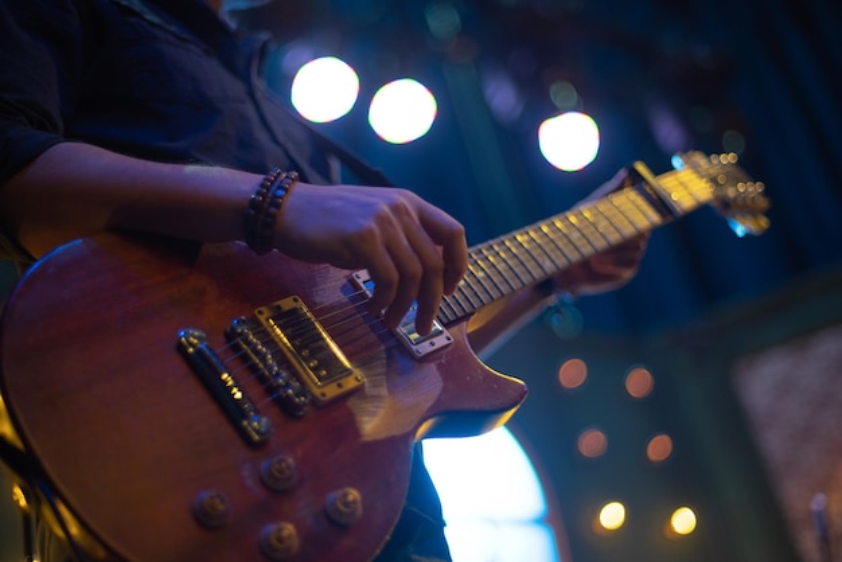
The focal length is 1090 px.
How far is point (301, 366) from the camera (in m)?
0.879
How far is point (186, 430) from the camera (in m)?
0.788
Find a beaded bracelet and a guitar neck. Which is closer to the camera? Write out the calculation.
Beaded bracelet: pixel (266, 209), depth: about 84.3 cm
Guitar neck: pixel (570, 238), depth: about 123.3 cm
Comparison: 84.3 < 123.3
Closer to the camera: beaded bracelet
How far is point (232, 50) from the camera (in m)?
1.149
